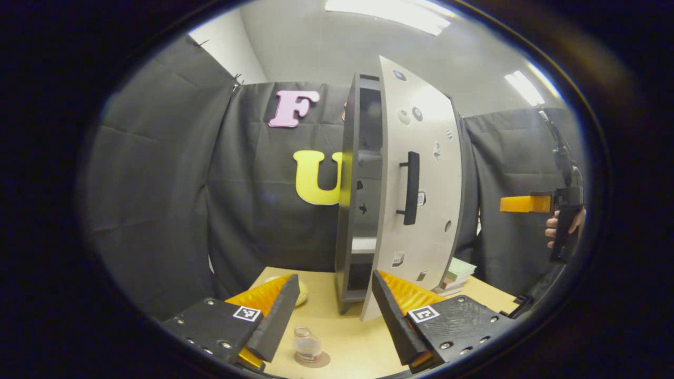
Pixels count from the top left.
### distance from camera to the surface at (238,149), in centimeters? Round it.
81

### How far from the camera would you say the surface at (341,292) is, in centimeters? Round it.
46

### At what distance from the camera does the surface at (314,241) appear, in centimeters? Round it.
85

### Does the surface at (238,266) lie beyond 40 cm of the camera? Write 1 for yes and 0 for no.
1

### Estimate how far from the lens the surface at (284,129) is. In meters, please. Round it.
0.88

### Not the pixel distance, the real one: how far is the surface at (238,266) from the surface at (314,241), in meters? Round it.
0.51

